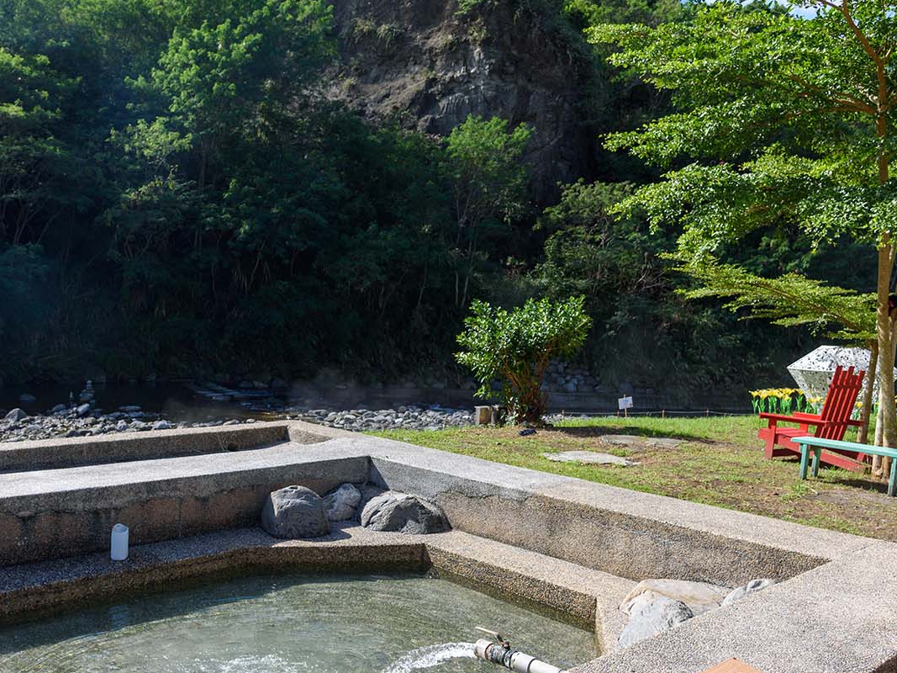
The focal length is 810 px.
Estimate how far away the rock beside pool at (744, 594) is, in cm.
450.4
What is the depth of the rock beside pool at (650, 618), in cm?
426.6
